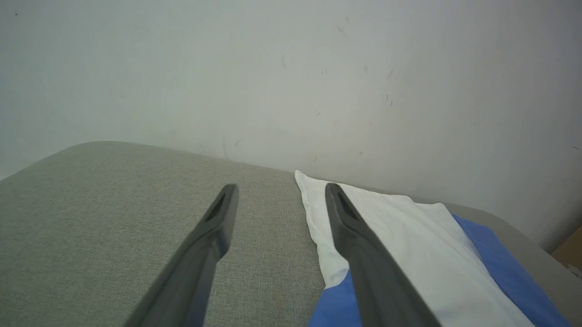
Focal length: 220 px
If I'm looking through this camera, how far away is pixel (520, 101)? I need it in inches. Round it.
24 inches.

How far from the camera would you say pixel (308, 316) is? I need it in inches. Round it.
9 inches.

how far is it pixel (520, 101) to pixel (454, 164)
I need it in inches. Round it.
10 inches.

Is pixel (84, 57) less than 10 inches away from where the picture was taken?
No.

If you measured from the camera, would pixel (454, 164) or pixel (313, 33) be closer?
Pixel (313, 33).

